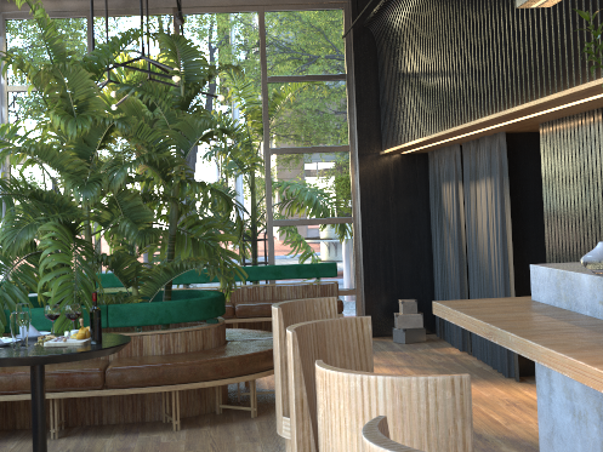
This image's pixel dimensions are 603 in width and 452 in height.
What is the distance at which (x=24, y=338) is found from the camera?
6074mm

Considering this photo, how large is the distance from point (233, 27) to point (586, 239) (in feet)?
20.0

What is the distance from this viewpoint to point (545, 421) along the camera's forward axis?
4573 millimetres

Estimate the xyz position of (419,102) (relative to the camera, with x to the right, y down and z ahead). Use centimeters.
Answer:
(108, -115, 991)

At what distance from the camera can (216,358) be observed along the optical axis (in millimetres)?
7482

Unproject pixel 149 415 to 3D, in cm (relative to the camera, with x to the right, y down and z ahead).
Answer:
(-108, 135, 778)

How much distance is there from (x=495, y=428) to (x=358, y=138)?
17.9 feet

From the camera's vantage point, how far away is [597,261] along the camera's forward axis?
12.7ft

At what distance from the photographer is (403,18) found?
1039 cm

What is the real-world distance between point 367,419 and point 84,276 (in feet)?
18.2

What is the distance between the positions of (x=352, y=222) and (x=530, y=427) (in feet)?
17.6

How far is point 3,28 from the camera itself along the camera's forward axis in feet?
38.8

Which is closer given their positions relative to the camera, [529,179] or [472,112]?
[472,112]

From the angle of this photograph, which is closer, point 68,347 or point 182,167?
point 68,347

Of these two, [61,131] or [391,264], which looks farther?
[391,264]

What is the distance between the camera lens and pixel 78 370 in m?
7.23

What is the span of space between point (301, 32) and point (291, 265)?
2.66 metres

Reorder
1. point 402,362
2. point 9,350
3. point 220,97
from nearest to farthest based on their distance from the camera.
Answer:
point 9,350 → point 402,362 → point 220,97

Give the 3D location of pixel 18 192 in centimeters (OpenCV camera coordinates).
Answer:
(-217, -26, 821)

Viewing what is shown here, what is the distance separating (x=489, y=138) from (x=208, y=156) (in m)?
3.91

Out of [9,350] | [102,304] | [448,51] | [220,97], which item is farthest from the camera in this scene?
[220,97]

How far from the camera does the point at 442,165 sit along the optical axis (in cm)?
1115

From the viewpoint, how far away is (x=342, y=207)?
1224cm
